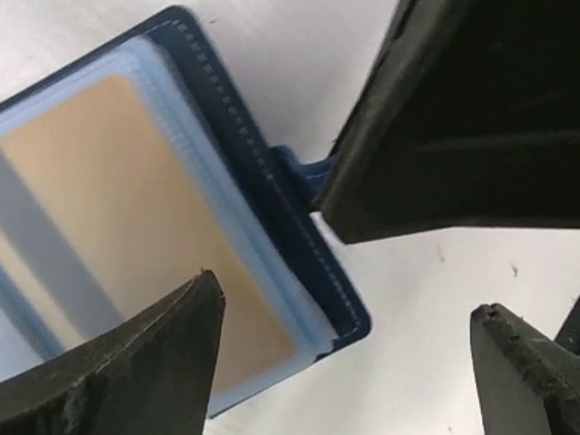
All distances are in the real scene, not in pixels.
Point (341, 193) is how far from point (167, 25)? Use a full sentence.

The estimated distance from point (341, 193) to point (167, 25) is 64 millimetres.

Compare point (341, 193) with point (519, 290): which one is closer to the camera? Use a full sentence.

Between point (341, 193) and point (519, 290), the one more in the foreground is point (341, 193).

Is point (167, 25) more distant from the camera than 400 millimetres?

no

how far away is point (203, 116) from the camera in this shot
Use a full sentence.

The camera sees point (203, 116) at a depth of 157 millimetres.

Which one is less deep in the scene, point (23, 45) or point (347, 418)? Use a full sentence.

Depth-wise, of point (23, 45) and point (347, 418), the nearer is point (23, 45).

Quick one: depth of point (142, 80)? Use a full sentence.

From where the picture was taken, point (142, 80) is about 147 millimetres away.

